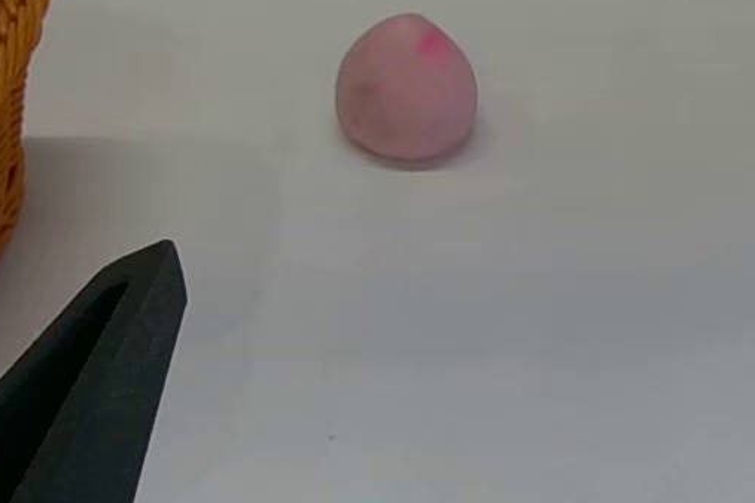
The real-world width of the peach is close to 60mm.
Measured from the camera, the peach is 391mm away.
